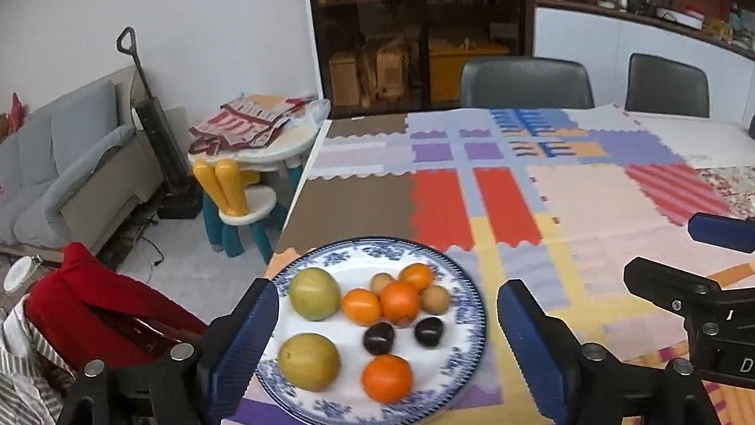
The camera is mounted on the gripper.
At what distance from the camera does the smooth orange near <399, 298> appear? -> 27.9 cm
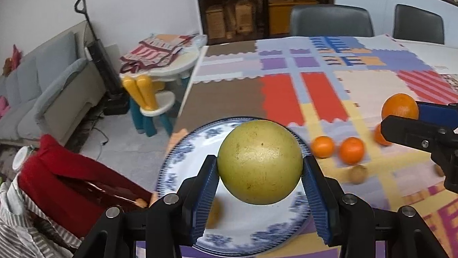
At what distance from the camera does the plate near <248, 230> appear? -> 20.4 cm
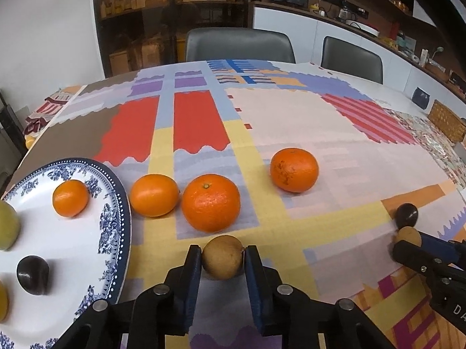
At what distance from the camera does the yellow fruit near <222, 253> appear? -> 11.0 cm
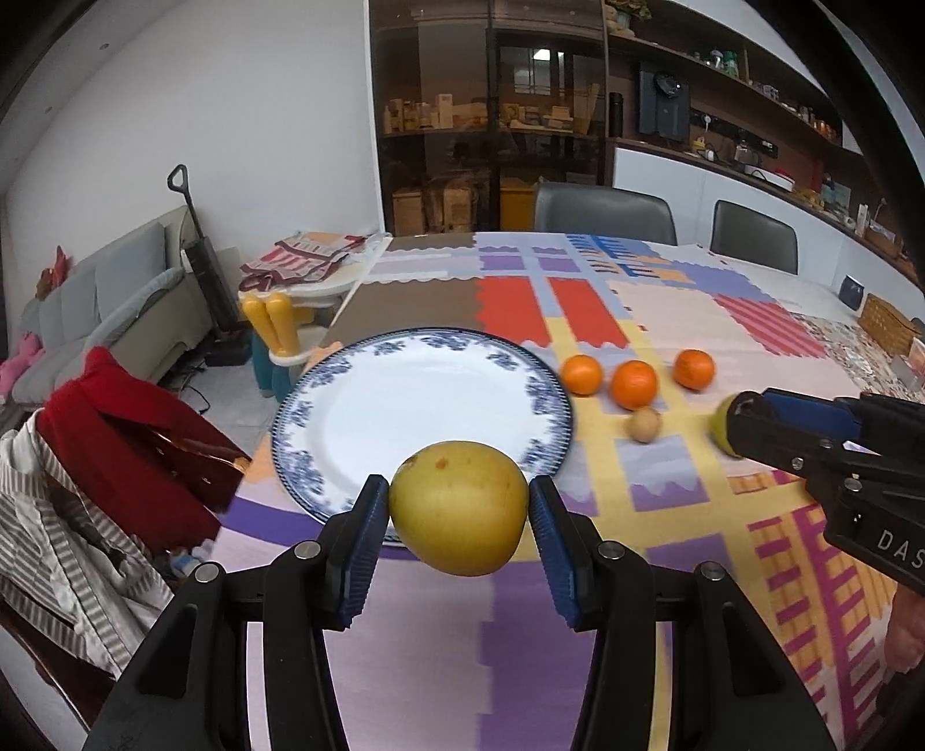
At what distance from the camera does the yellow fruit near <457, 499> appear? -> 10.0 cm
